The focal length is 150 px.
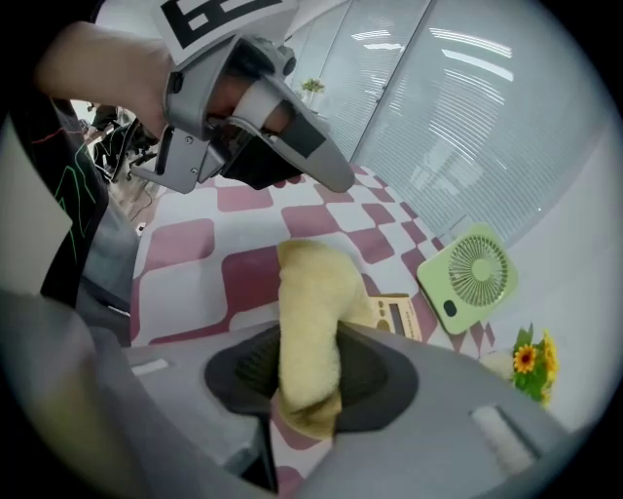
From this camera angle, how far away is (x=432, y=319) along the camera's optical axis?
18.1 cm

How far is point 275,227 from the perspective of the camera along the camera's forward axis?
7.74 inches

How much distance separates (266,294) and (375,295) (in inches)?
5.18

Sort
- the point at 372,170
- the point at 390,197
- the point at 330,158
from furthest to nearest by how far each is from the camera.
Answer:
1. the point at 372,170
2. the point at 390,197
3. the point at 330,158

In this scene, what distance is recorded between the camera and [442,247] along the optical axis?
0.33m

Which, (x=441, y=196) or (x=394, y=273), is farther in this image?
(x=441, y=196)

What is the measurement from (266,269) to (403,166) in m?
0.94

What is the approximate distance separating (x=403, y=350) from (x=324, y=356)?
1.98 inches

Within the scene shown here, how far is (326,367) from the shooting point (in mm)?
80

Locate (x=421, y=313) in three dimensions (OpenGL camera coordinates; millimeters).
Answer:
(164, -98, -182)

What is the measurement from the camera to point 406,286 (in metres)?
0.20

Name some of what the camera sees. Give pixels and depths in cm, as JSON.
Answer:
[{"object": "yellow cloth", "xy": [313, 293], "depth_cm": 9.8}]

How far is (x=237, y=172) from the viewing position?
12.2 centimetres

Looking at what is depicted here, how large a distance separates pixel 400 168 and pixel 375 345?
3.199 feet

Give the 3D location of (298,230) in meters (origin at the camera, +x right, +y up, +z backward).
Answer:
(-0.020, 0.025, -0.205)

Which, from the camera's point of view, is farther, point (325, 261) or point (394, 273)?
point (394, 273)

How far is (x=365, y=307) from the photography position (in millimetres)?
121

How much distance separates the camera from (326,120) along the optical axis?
1.20 meters
